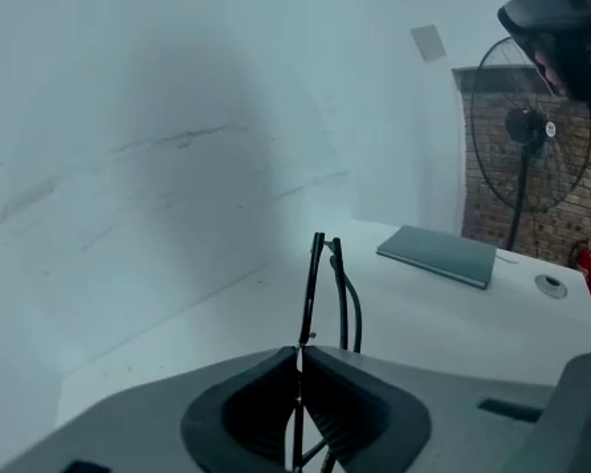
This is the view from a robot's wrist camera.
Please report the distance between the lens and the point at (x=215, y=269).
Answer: 35.7cm
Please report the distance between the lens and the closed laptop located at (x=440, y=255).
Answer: 32.0cm
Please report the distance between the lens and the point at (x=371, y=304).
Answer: 26.7cm
